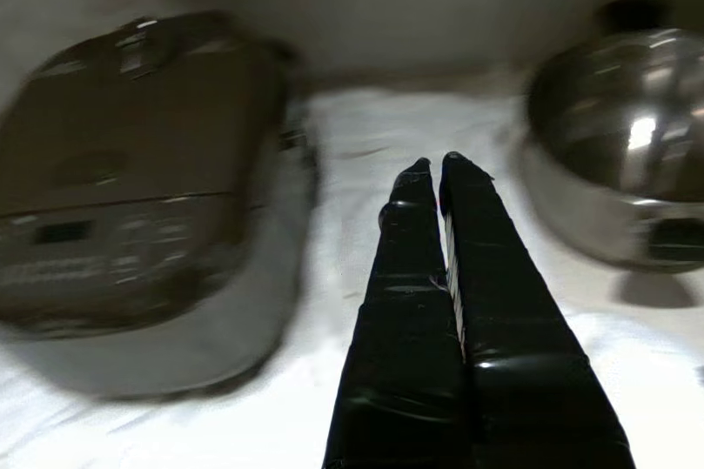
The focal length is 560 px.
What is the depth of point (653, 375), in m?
0.478
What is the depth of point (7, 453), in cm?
49.7
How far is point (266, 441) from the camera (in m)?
0.467
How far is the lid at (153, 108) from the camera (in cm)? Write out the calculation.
Actual span ≈ 24.4 cm
Edge pixels: (1, 124), (282, 96)
Apparent span = √((282 − 1)² + (124 − 96)²) = 282 px
Depth = focal length × actual span ÷ apparent span = 560 × 24.4 ÷ 282 = 48.5 cm
